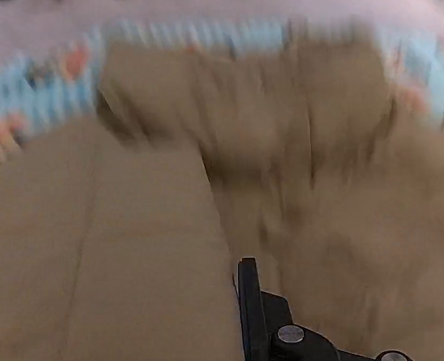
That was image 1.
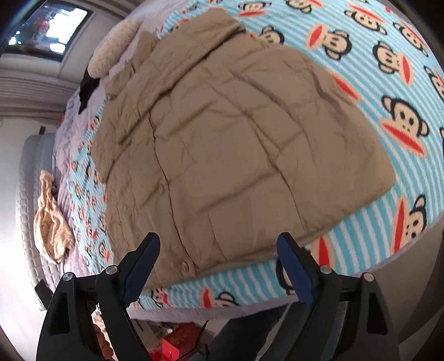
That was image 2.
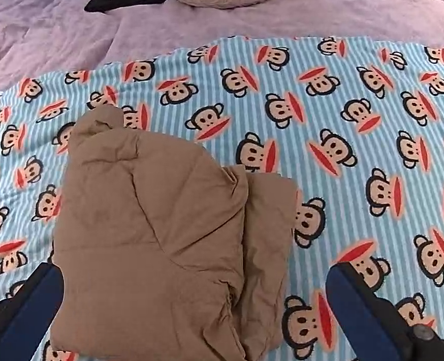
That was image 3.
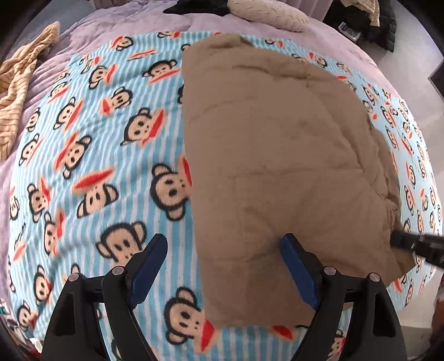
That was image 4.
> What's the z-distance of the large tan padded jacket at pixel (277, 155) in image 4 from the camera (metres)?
0.120
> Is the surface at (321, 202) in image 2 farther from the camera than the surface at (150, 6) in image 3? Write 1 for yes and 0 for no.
0
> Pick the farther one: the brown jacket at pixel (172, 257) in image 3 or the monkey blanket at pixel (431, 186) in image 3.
monkey blanket
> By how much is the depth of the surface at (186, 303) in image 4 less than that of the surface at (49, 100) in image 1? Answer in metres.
0.103
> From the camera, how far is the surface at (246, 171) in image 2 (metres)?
0.184
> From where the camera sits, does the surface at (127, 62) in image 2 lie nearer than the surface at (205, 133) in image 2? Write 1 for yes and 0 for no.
0
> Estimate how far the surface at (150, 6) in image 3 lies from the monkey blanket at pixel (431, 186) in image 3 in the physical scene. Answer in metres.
0.864
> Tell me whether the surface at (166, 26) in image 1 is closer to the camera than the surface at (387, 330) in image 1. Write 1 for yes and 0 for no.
0
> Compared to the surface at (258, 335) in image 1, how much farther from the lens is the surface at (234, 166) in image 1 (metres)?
0.130
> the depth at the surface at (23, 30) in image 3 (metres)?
0.881
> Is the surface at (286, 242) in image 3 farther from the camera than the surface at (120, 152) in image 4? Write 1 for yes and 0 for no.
1
